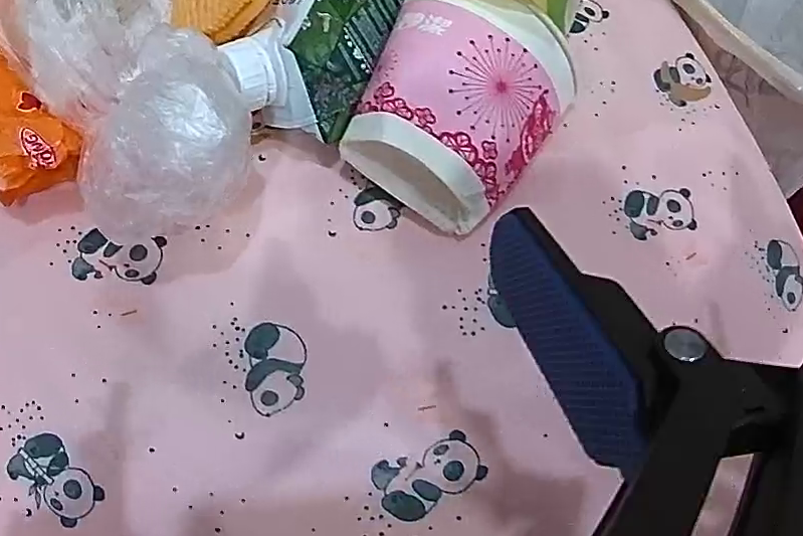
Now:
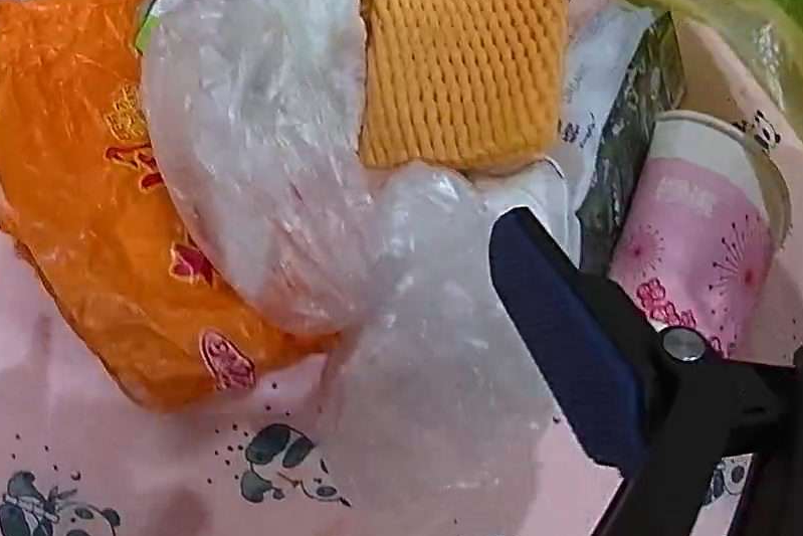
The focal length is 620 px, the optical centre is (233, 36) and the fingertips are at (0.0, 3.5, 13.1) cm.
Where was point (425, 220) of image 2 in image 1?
[160, 53]
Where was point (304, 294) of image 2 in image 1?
[91, 110]
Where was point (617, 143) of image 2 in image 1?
[344, 5]
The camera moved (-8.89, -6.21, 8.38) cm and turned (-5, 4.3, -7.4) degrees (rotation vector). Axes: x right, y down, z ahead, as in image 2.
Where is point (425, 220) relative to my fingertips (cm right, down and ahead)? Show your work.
In image 1: (160, 53)
Lens distortion: noticeable, but triangulation still works here
With the camera's turn undone = (160, 53) rotated by (5, -4.3, 7.4) degrees = (114, -14)
Shift in x = 114 − 425 = -311 px
Pixels from centre = 114 − 233 = -119 px
Depth = (focal length × move right − pixels from centre × move ahead) ÷ shift = (620 × (-8.89) − (-119) × 8.38) ÷ (-311) = (-5511.8 − (-997.22)) ÷ (-311) = -4514.58 ÷ (-311) = 14.5 cm
Right of the camera ≈ 4.8 cm
Down from the camera ≈ 4.6 cm
From the fingertips = (right, down, depth) − fingertips = (4.8, 4.6, 14.5) − (0.0, 3.5, 13.1) = (4.8, 1.1, 1.4) cm
Between the fingers? maybe
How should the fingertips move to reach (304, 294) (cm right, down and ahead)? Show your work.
In image 1: (91, 110)
Lens distortion: noticeable, but triangulation still works here
With the camera's turn undone = (91, 110) rotated by (5, -4.3, 7.4) degrees = (37, 34)
Shift in x = 37 − 304 = -267 px
Pixels from centre = 37 − 233 = -196 px
Depth = (focal length × move right − pixels from centre × move ahead) ÷ shift = (620 × (-8.89) − (-196) × 8.38) ÷ (-267) = (-5511.8 − (-1642.48)) ÷ (-267) = -3869.32 ÷ (-267) = 14.5 cm
Right of the camera ≈ 1.8 cm
Down from the camera ≈ 6.5 cm
From the fingertips = (right, down, depth) − fingertips = (1.8, 6.5, 14.5) − (0.0, 3.5, 13.1) = (1.8, 3.0, 1.4) cm
Between the fingers? no
